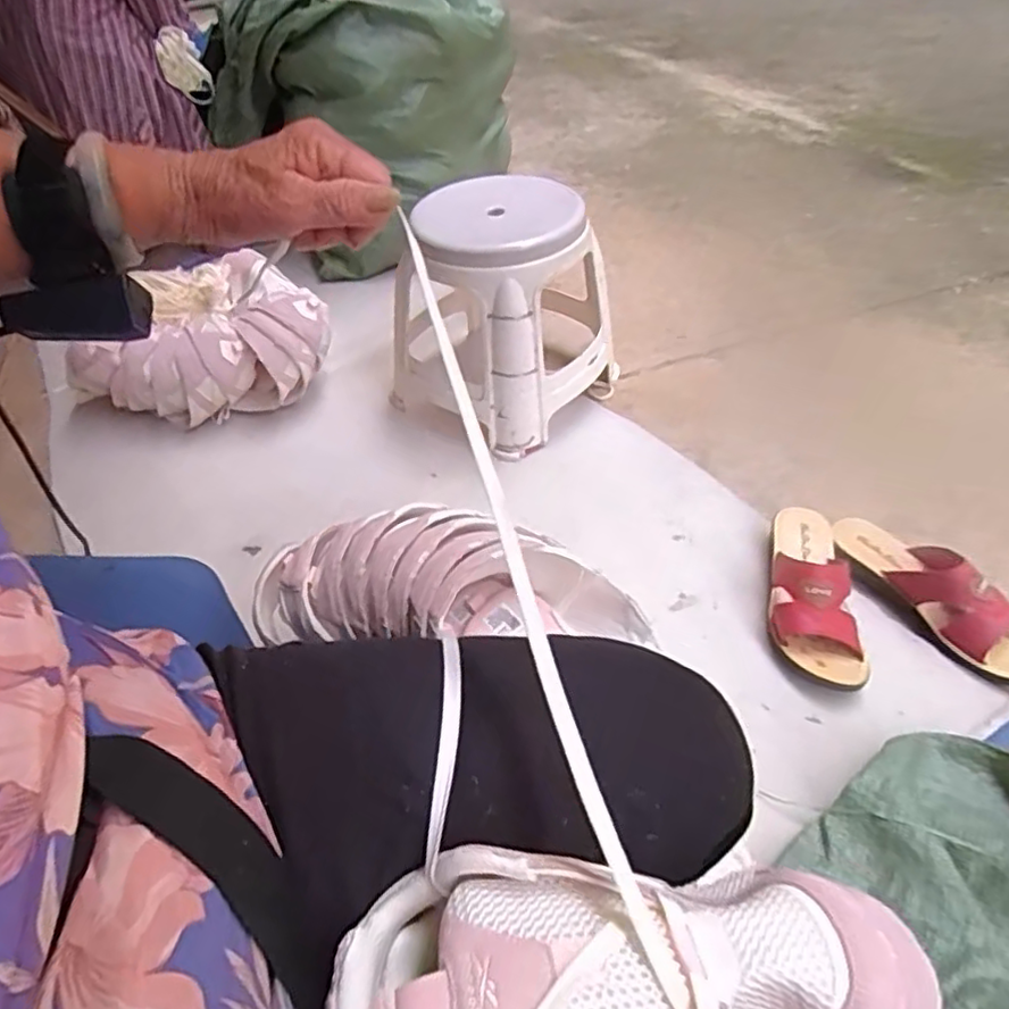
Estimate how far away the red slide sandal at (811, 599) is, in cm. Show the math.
Opposite edges: (790, 508), (825, 685)
Actual size: about 20.4 cm
Apparent size = sqrt((825 - 790)^2 + (685 - 508)^2) = 180 px
Focal length: about 700 px
Distance from the camera = focal length * actual size / apparent size = 700 * 20.4 / 180 = 79.3 cm
